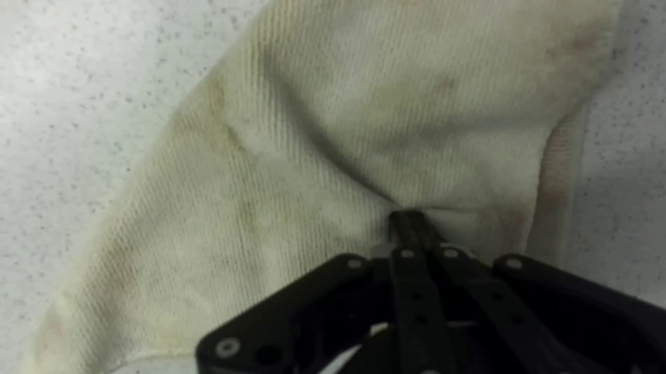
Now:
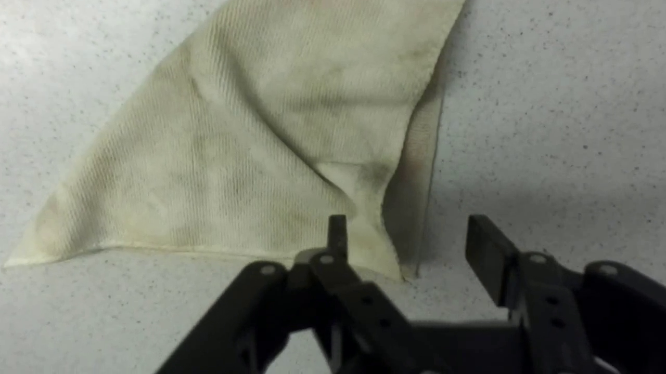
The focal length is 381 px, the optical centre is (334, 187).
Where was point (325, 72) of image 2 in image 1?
[424, 90]
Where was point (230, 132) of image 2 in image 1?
[291, 192]
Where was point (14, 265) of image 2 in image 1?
out of view
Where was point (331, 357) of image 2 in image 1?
on the gripper
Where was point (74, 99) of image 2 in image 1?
[63, 175]
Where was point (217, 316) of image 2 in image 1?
on the gripper
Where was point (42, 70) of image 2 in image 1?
[10, 141]
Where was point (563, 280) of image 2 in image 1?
on the gripper
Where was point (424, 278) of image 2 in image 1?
hidden
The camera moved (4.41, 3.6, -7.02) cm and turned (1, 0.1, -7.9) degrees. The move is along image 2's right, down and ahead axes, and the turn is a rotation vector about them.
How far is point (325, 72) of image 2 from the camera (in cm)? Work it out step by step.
Match in image 1: (424, 90)
Lens distortion: small
Corrected for the turn = (424, 90) rotated by (-1, -0.1, 7.9) degrees = (435, 110)
Parallax in x = 435 - 325 = 110 px
Pixels from centre = 435 - 334 = 101 px
Depth = (focal length · move right - pixels from centre · move ahead) / parallax = (381 · 4.41 - 101 · (-7.02)) / 110 = (1680.21 - (-709.02)) / 110 = 2389.23 / 110 = 21.7 cm
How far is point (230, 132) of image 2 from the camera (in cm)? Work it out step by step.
Match in image 1: (291, 192)
Lens distortion: small
Corrected for the turn = (291, 192) rotated by (-1, -0.1, 7.9) degrees = (290, 193)
Parallax in y = 193 - 132 = 61 px
Pixels from centre = 193 - 187 = 6 px
Depth = (focal length · move down - pixels from centre · move ahead) / parallax = (381 · 3.6 - 6 · (-7.02)) / 61 = (1371.6 - (-42.12)) / 61 = 1413.72 / 61 = 23.2 cm
